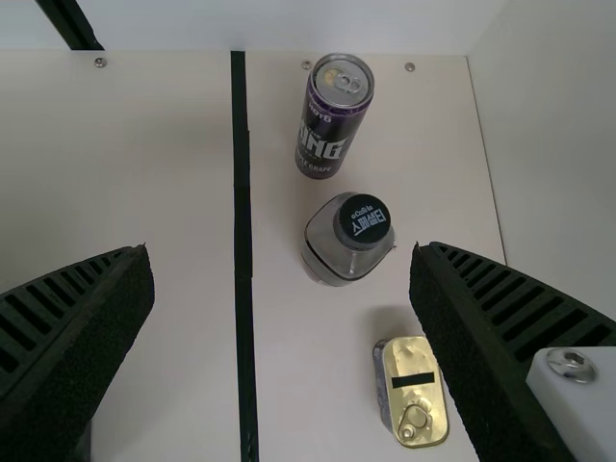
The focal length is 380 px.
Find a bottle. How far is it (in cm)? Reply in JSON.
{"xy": [349, 236], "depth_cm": 26.8}
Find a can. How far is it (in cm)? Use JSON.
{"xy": [341, 81], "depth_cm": 31.5}
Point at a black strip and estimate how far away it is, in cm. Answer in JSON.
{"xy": [75, 26], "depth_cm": 43.0}
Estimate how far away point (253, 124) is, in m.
0.462
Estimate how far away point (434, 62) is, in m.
0.515
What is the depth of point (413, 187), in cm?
46.4
